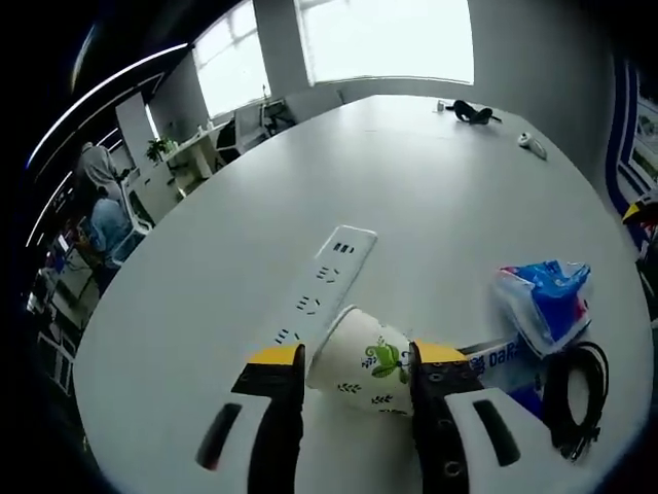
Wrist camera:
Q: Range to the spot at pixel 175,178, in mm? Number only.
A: 3334
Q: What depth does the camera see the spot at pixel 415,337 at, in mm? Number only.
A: 180
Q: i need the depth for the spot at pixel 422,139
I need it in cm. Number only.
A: 51
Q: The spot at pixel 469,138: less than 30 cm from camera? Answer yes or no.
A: No.
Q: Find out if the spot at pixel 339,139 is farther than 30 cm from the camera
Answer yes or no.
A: Yes.
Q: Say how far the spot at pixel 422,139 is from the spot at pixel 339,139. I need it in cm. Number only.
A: 23
